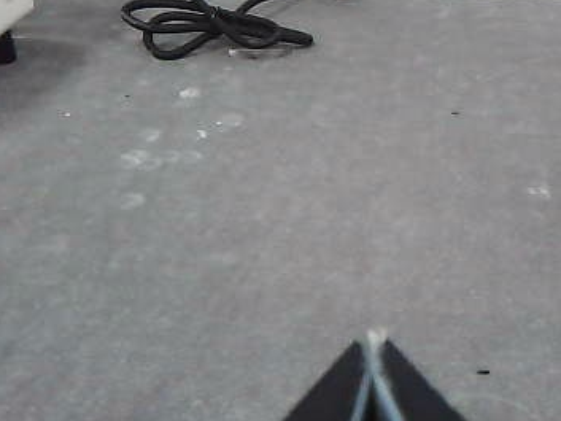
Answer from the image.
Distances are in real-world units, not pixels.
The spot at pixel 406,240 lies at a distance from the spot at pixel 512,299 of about 6.3 centimeters.
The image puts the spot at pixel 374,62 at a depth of 55.3 centimeters.
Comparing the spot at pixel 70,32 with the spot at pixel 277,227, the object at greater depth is the spot at pixel 70,32.
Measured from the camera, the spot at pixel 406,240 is 35.4 centimeters away.
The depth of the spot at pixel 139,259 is 34.9 centimeters.
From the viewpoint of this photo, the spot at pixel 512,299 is 31.5 centimeters away.
